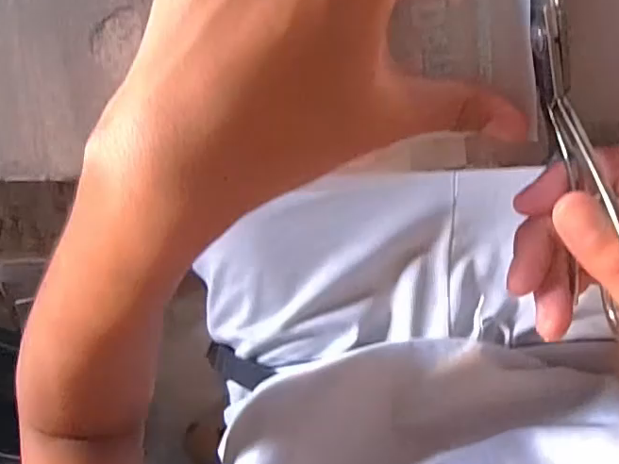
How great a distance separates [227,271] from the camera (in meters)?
0.461

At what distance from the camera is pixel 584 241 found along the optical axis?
186mm

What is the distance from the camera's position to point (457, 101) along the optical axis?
0.211m

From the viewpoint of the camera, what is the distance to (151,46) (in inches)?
7.08

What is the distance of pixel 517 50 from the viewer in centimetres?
21.6

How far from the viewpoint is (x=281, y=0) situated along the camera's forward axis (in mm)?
172

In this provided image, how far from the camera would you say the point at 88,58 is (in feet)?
0.734

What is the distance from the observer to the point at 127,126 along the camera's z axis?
0.579 feet

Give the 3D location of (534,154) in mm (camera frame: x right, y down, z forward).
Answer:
(95, -32, 234)

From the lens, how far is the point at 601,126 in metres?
0.240
